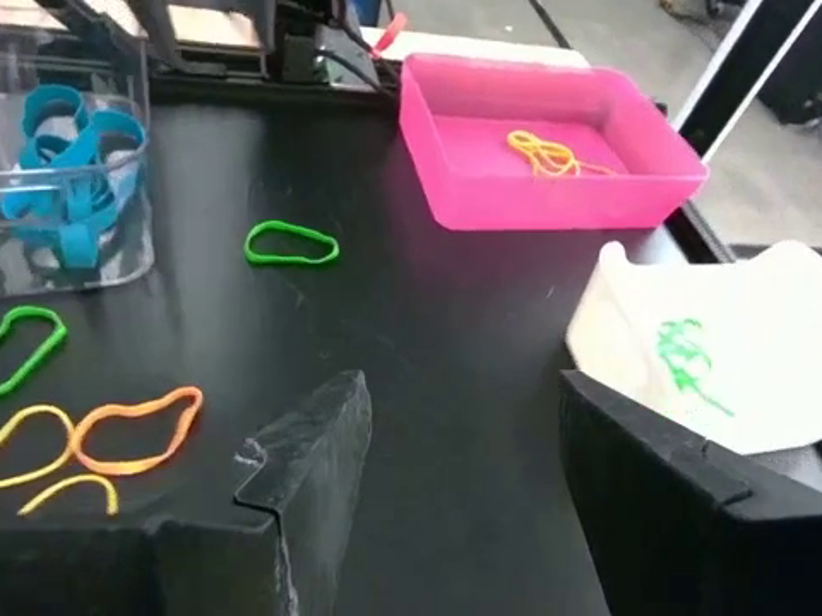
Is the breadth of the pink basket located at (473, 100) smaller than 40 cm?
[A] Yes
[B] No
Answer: A
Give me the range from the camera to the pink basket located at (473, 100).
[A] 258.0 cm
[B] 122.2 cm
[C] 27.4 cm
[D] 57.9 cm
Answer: D
